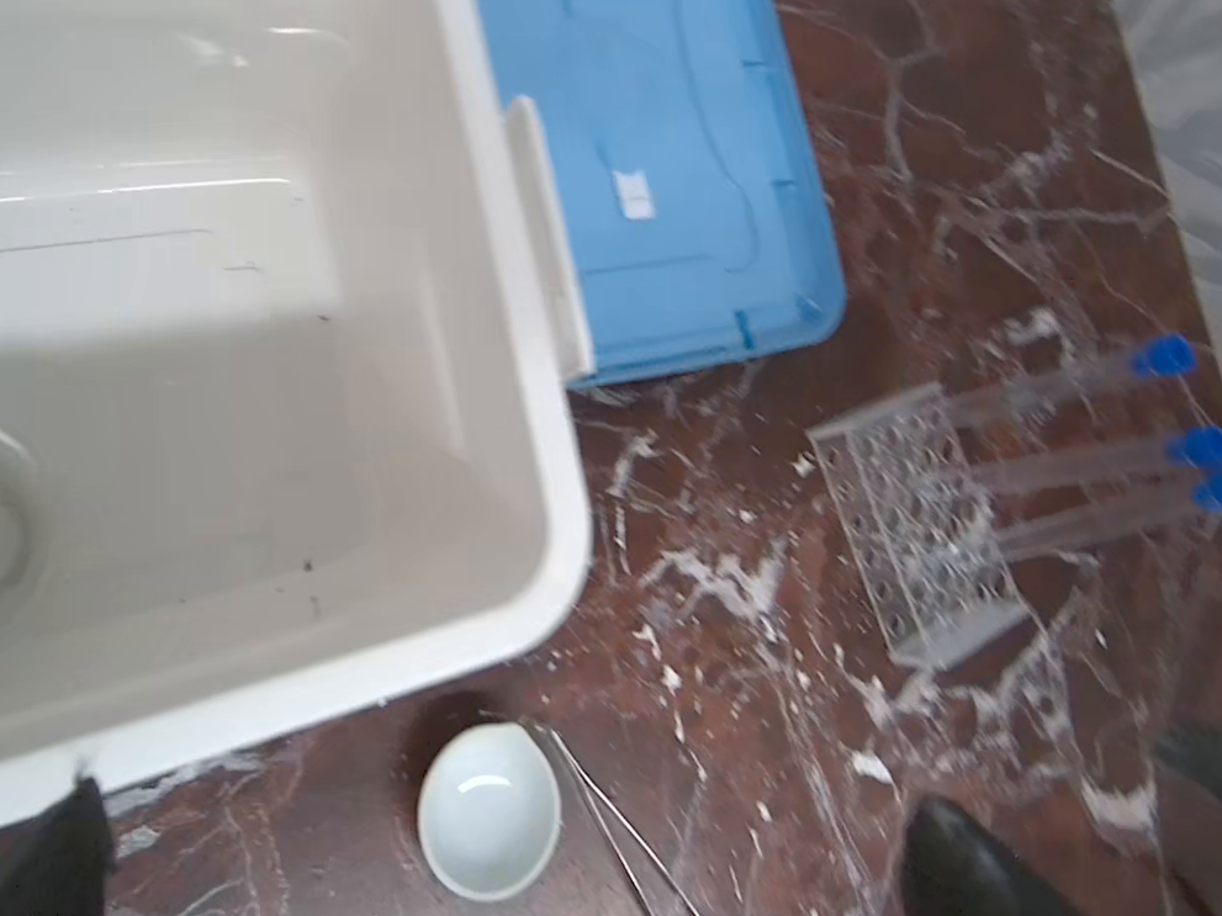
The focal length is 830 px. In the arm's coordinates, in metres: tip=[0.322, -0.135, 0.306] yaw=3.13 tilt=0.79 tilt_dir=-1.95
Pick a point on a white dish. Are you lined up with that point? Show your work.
White dish: at (486, 804)
Spot straight below the gripper: (324, 718)
Gap right in the picture ≈ 0.098 m
Gap up in the picture ≈ -0.055 m
Picture right, in the arm's axes = (cos(yaw), sin(yaw)) = (cos(3.13), sin(3.13)) = (-1.000, 0.012)
Picture up, in the arm's axes = (-sin(yaw), cos(yaw)) = (-0.012, -1.000)
Move = gap right × picture right + gap up × picture up = 0.098 × (-1.000, 0.012) + (-0.055) × (-0.012, -1.000) = (-0.097, 0.056) m
Goal = tip + move = (0.322, -0.135) + (-0.097, 0.056) = (0.225, -0.079) m
Length of the move = √((-0.097)² + 0.056²) = 0.112 m
Lined up (within 0.02 m)? 0.112 ≥ 0.02, so no
